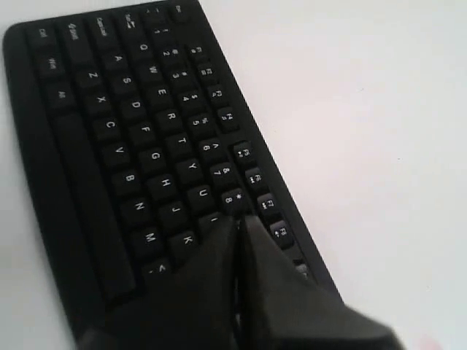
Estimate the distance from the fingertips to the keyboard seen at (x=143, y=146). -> approx 12.6cm
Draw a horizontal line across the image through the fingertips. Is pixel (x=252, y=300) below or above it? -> below
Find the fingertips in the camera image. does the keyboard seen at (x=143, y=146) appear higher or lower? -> higher
